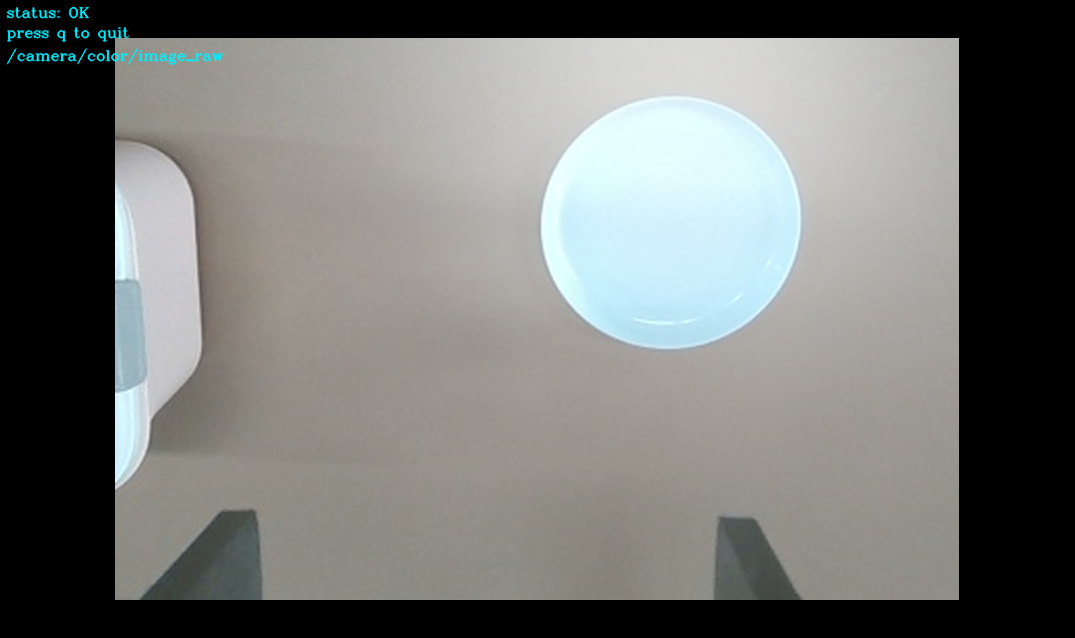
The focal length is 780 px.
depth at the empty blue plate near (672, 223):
0.568 metres
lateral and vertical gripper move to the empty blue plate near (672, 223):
right 0.107 metres / up 0.033 metres
